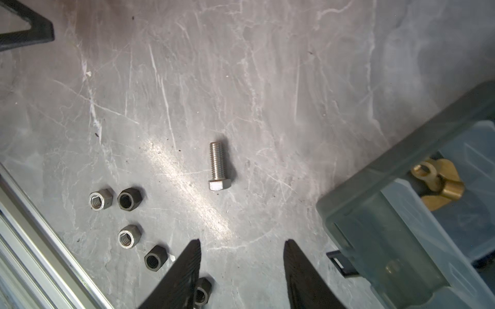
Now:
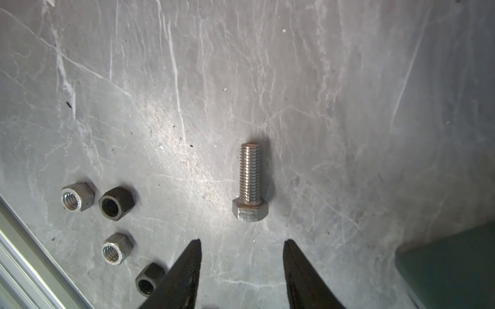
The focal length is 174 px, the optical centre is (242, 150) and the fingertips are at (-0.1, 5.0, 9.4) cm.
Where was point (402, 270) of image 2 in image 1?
[320, 212]
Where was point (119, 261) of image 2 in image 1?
[132, 245]
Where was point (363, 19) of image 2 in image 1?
[267, 66]
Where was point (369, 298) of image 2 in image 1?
[310, 241]
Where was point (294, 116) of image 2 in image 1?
[240, 123]
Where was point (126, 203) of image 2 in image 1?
[137, 196]
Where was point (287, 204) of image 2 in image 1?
[245, 180]
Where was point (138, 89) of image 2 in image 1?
[143, 119]
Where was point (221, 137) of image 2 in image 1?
[198, 142]
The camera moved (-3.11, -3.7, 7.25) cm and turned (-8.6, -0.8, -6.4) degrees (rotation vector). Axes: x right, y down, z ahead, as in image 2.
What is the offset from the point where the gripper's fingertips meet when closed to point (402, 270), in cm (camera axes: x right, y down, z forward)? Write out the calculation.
Match in image 1: (320, 212)
Lens distortion: small
With the camera's turn undone = (320, 212) rotated by (8.6, 0.8, 6.4) degrees = (314, 192)
Disparity in x = 314 - 402 = -88 px
Pixels from centre = 314 - 242 = 72 px
Depth = (focal length · move right - pixels from centre · move ahead) / disparity = (174 · (-3.11) - 72 · 7.25) / (-88) = (-541.14 - 522) / (-88) = -1063.14 / (-88) = 12.1 cm
Right of the camera ≈ 11.2 cm
Down from the camera ≈ 7.9 cm
From the fingertips = (right, down, depth) - fingertips = (11.2, 7.9, 12.1) - (-0.1, 5.0, 9.4) = (11.3, 2.9, 2.7) cm
If I closed now, would that point be between the fingertips? no
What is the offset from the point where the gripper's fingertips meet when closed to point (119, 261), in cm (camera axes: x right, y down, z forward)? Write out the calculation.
Match in image 1: (132, 245)
Lens distortion: small
With the camera's turn undone = (132, 245) rotated by (8.6, 0.8, 6.4) degrees = (134, 201)
Disparity in y = 201 - 261 = -60 px
Pixels from centre = 201 - 150 = 51 px
Depth = (focal length · move down - pixels from centre · move ahead) / disparity = (174 · (-3.7) - 51 · 7.25) / (-60) = (-643.8 - 369.75) / (-60) = -1013.55 / (-60) = 16.9 cm
Right of the camera ≈ -11.9 cm
Down from the camera ≈ 10.2 cm
From the fingertips = (right, down, depth) - fingertips = (-11.9, 10.2, 16.9) - (-0.1, 5.0, 9.4) = (-11.8, 5.2, 7.5) cm
If I closed now, would that point be between the fingertips? no
